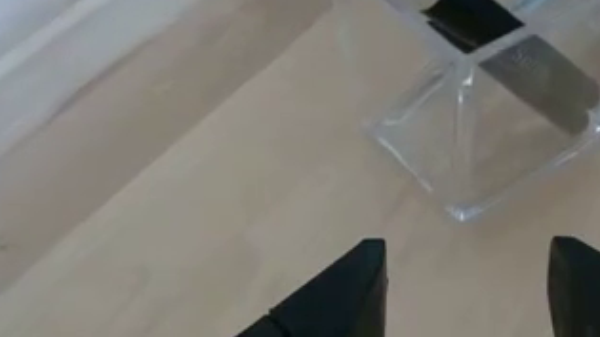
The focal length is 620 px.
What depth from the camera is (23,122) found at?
9.95 inches

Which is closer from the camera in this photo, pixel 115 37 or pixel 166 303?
pixel 166 303

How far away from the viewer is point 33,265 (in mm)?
218

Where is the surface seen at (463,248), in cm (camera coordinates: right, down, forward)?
(5.1, 2.5, 18.8)

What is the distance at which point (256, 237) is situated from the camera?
0.206 m

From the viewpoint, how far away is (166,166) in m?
0.228

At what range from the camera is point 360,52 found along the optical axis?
9.40 inches

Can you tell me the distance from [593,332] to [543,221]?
0.395 feet

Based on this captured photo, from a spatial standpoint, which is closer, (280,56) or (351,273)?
(351,273)

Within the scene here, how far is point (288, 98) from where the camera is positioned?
0.768 ft

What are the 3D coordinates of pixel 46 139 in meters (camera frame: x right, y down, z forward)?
(-0.093, -0.011, 0.246)

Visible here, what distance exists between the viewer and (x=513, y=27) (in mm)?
153

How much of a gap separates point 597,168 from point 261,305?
0.117 metres

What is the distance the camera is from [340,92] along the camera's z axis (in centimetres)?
23.1

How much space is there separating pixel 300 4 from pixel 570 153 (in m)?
0.127

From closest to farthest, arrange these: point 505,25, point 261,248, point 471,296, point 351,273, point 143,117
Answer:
1. point 351,273
2. point 505,25
3. point 471,296
4. point 261,248
5. point 143,117

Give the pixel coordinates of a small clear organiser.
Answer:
[541,94]

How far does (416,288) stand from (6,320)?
129mm
